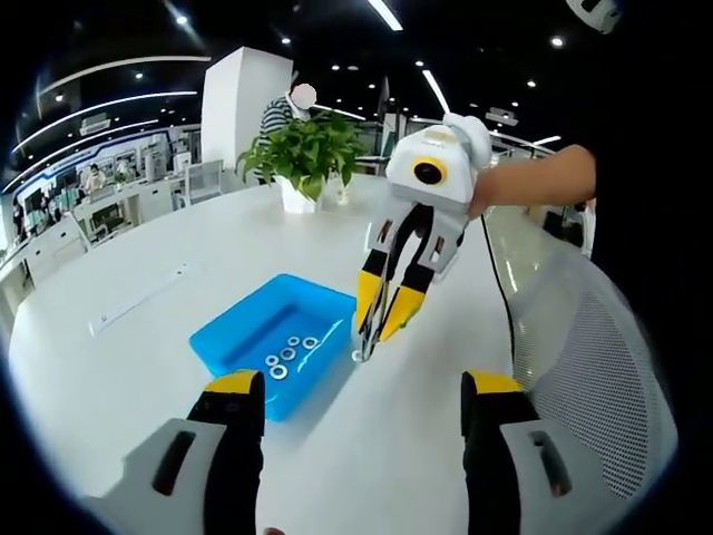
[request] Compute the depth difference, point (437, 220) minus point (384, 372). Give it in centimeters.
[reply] -4.6 cm
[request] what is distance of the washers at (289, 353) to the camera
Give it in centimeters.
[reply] 25.3 cm
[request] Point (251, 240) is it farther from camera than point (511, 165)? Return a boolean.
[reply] True
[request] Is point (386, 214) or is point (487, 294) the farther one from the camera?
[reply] Point (487, 294)
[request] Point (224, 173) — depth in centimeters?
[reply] 245.8 cm
